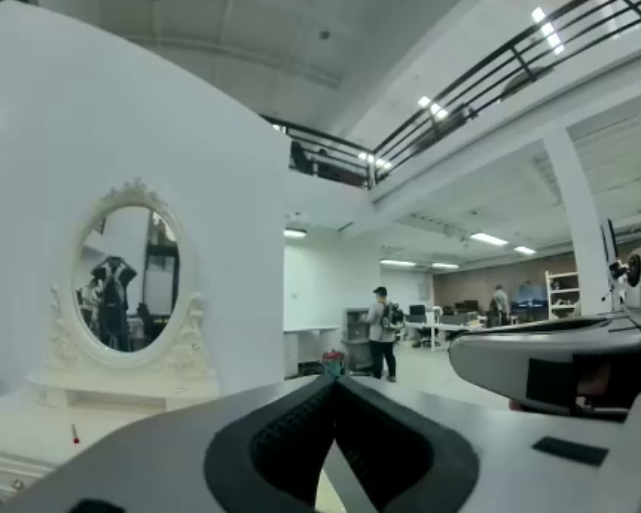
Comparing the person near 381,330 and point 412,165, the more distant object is the person near 381,330.
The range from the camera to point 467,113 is 2.2 meters.
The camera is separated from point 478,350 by 0.1 meters.
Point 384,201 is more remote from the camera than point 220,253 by 2.3 meters.
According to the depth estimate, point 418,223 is 3.7 meters from the camera.
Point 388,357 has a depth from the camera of 3.5 meters.
